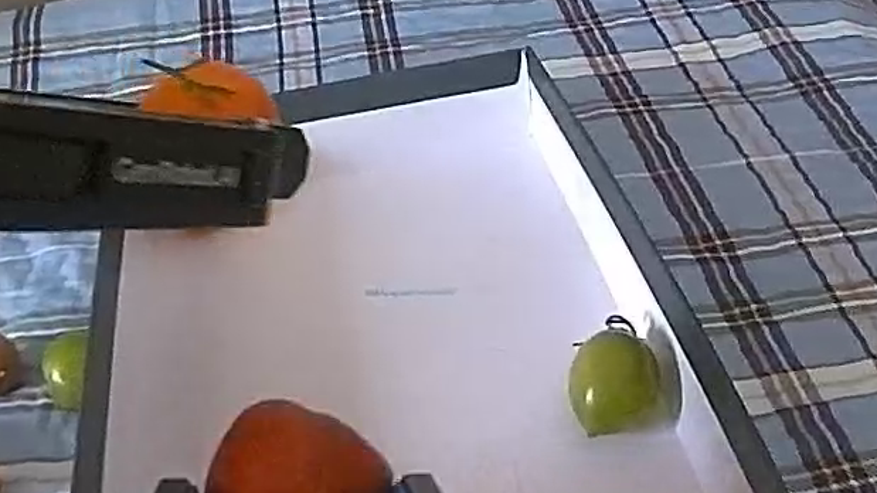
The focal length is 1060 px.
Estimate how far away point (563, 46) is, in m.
0.497
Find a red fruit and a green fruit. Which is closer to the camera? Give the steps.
Red fruit: at (299, 490), depth ≈ 13.6 cm
Green fruit: at (622, 388), depth ≈ 28.9 cm
Compare the depths: 13.6 < 28.9
Answer: red fruit
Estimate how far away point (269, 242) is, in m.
0.408
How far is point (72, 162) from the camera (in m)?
0.159
